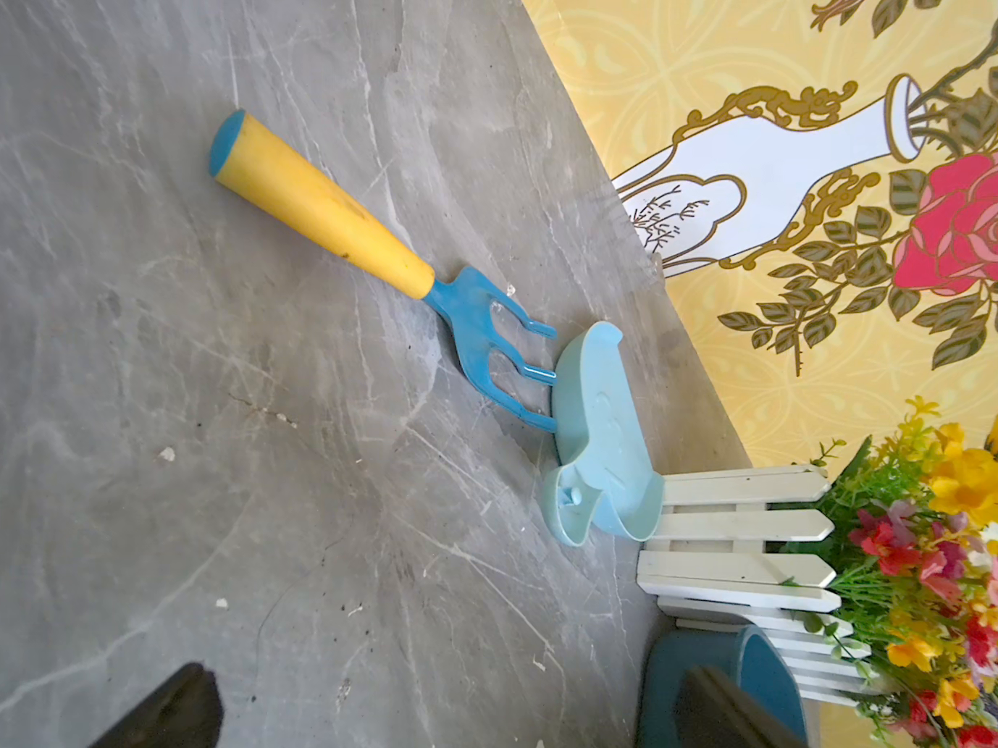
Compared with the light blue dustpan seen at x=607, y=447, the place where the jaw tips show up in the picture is lower.
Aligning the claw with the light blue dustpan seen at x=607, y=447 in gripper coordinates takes 12.6cm right and 9.4cm down.
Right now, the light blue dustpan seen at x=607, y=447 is 29.8cm from the gripper tips.
